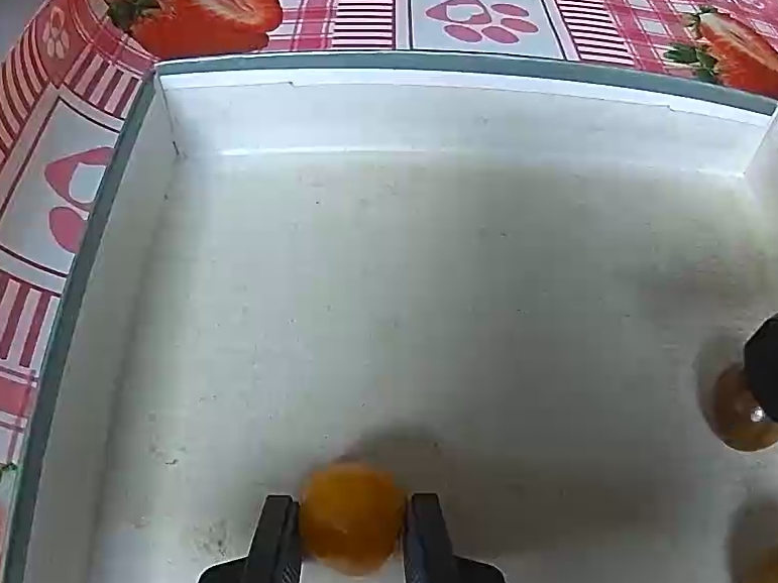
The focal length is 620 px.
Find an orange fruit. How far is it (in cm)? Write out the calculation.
Pixel: (353, 516)
Edge pixels: (339, 570), (360, 462)
Size in the image = sqrt((360 - 339)**2 + (570 - 462)**2) = 110 px
Actual size ~ 2.2 cm
Depth = focal length * actual size / size in the image = 620 * 2.2 / 110 = 12.4 cm
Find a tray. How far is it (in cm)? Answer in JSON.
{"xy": [447, 108], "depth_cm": 17.8}
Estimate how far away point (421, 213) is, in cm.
17.7
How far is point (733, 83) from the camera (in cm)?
22.2
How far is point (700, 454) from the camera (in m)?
0.138
